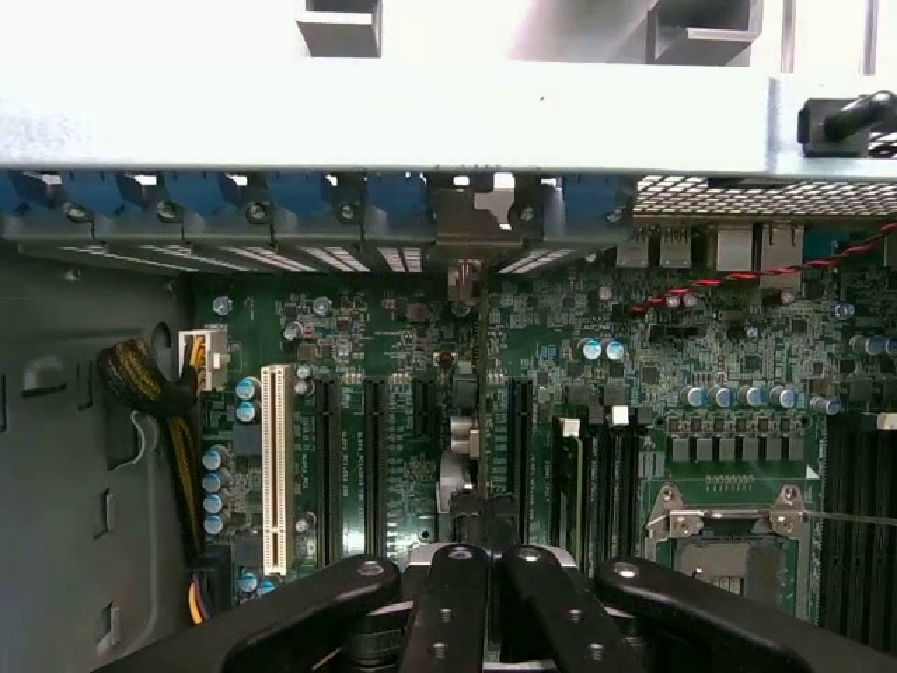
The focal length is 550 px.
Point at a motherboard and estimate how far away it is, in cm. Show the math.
Location: (662, 433)
Edge pixels: (203, 425), (830, 441)
Apparent span = √((830 − 203)² + (441 − 425)²) = 627 px
True span ≈ 27.7 cm
Distance from the camera = focal length × true span ÷ apparent span = 550 × 27.7 ÷ 627 = 24.3 cm
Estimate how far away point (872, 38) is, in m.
0.259
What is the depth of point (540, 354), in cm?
23.8
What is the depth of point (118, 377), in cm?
16.4
